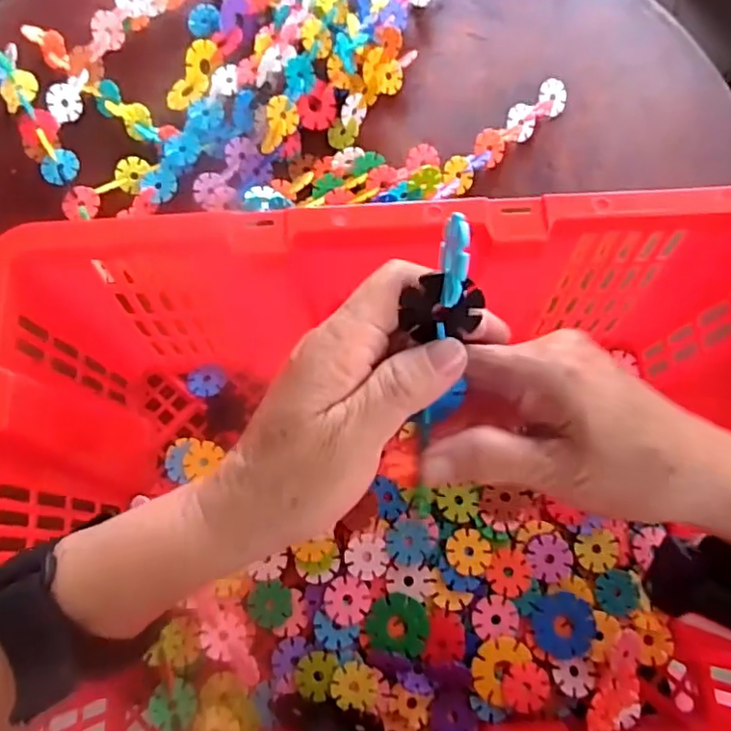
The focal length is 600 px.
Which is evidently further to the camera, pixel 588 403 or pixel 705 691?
pixel 705 691

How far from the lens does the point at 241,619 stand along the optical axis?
0.417 meters

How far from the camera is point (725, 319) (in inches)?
15.46

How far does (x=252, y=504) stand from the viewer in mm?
211

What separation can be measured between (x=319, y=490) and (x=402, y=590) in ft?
0.789

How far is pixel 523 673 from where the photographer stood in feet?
1.324

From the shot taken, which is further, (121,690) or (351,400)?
(121,690)

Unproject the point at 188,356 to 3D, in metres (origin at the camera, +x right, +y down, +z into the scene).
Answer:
(-0.144, -0.007, 0.484)

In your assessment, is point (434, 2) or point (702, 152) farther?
point (434, 2)

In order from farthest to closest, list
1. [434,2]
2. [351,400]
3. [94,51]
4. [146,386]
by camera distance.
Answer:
[434,2] > [94,51] > [146,386] > [351,400]

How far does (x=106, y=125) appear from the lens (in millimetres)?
558

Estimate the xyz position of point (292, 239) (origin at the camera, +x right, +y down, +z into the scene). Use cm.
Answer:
(-4.3, -7.4, 35.2)

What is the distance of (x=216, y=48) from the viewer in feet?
1.840

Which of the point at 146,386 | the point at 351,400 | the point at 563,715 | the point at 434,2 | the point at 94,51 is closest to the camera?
the point at 351,400

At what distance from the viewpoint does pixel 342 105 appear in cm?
54.1

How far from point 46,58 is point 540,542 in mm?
621

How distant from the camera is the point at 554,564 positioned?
42.2 cm

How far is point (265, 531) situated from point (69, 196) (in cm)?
42.8

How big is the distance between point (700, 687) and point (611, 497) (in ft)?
0.946

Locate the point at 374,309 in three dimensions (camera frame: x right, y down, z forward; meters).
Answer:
(0.003, -0.020, 0.218)

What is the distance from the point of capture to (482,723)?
15.81 inches

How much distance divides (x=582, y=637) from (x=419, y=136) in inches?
17.53

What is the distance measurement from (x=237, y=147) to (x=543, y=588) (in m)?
0.439
